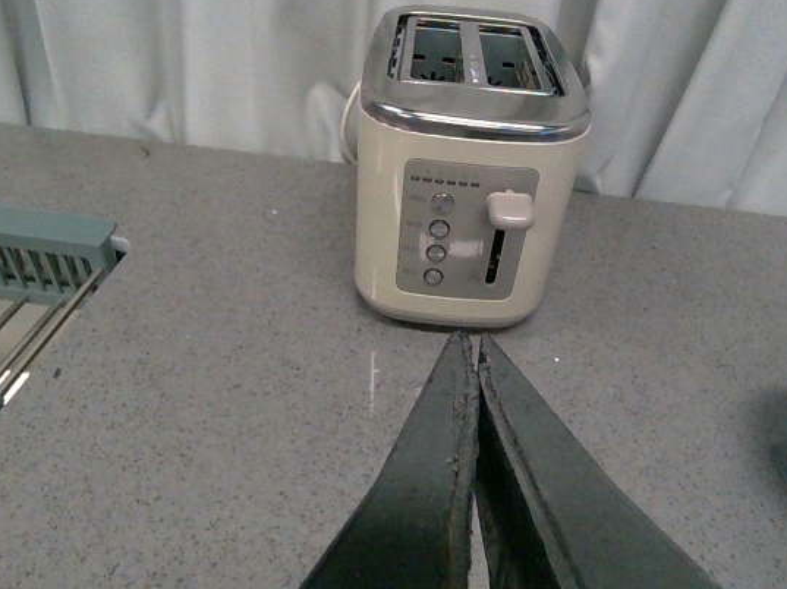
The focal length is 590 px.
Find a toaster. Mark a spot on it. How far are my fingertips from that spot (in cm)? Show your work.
Where the fingertips would meet: at (467, 352), depth ~ 10.2 cm
Toaster: at (469, 116), depth ~ 34.8 cm
Ahead = object depth - fingertip depth = 34.8 - 10.2 = 24.6 cm
Right of the fingertips ~ 2.6 cm
Down from the fingertips ~ -9.5 cm
Straight-line distance = sqrt(ahead**2 + right**2 + down**2) = sqrt(24.6**2 + 2.6**2 + (-9.5)**2) = 26.5 cm
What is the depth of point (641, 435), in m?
0.396
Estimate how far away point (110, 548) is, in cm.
31.2
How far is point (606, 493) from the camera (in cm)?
6.5
